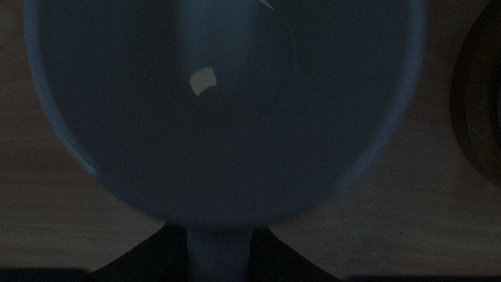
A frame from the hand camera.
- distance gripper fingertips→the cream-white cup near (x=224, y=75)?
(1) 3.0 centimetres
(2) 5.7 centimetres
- 2
